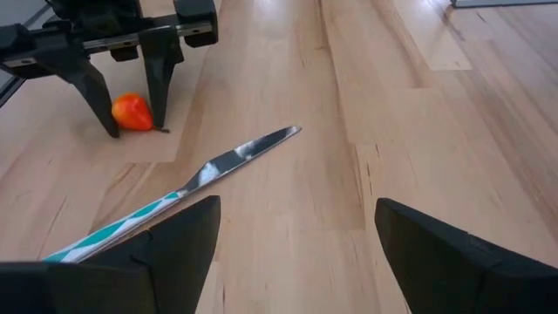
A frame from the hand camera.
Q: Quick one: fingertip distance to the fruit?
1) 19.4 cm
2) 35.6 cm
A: 1)
